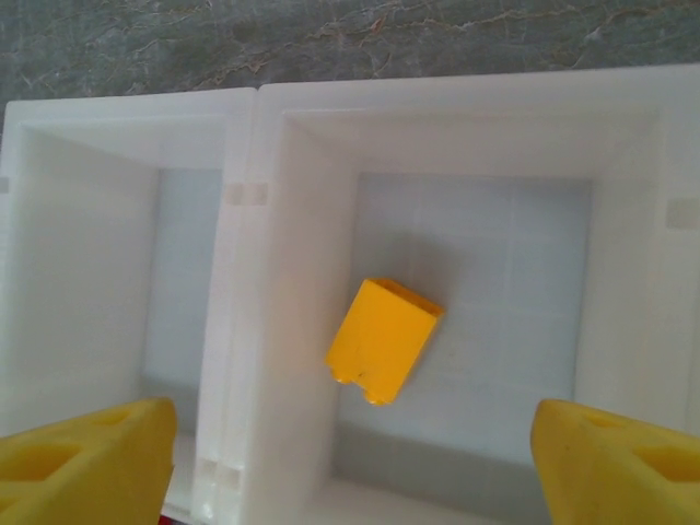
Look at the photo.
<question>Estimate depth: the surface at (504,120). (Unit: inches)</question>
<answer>From where the picture was taken, the surface at (504,120) is about 4.6 inches away.</answer>
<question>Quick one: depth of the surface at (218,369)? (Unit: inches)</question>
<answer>The range from the camera to the surface at (218,369) is 5.3 inches.</answer>
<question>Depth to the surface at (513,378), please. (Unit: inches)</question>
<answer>The surface at (513,378) is at a depth of 7.0 inches.</answer>
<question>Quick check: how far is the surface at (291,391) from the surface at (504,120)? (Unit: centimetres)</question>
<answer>The direct distance between the surface at (291,391) and the surface at (504,120) works out to 11.1 centimetres.</answer>
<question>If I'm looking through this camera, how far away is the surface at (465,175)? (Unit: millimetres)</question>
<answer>In camera coordinates, the surface at (465,175) has a depth of 184 millimetres.</answer>
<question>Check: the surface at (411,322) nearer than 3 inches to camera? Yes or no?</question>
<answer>No.</answer>
